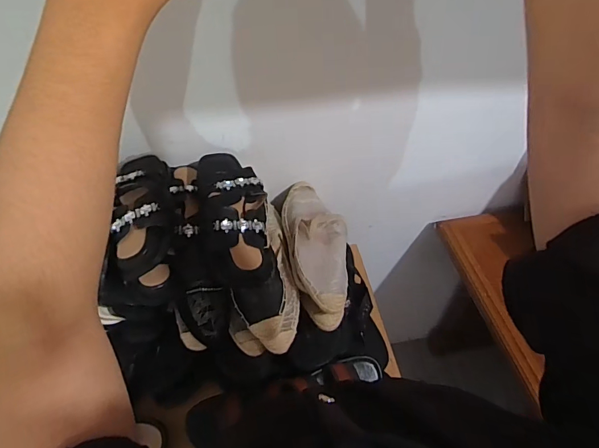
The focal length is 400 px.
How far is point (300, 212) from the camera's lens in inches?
29.29

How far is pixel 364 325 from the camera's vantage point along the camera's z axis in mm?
764

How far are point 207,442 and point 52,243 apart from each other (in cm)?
51.7

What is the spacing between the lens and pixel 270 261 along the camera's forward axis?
0.662 meters

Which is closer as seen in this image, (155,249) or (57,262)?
(57,262)

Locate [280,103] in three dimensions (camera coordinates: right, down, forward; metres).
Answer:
(-0.034, -0.216, 0.721)

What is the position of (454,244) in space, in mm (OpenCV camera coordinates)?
(376, 51, 977)

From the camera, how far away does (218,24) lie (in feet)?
1.949

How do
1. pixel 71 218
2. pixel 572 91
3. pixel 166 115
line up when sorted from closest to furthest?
pixel 572 91, pixel 71 218, pixel 166 115

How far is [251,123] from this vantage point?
28.90 inches

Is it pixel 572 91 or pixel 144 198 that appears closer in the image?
pixel 572 91

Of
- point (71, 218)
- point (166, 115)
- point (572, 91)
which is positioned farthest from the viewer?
point (166, 115)

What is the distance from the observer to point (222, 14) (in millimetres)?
585

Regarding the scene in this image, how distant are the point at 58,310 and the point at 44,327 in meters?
0.012

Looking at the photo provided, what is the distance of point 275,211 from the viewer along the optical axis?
82.6 cm

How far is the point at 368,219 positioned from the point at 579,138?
78.6cm

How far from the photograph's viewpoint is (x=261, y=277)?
627 millimetres

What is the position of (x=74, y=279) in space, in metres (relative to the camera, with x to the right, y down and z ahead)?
(-0.133, 0.033, 0.238)

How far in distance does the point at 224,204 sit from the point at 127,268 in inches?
6.72

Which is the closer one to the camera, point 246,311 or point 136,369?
point 246,311

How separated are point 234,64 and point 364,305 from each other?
504 mm

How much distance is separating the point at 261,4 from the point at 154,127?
0.271 meters

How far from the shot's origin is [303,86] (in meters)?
0.703
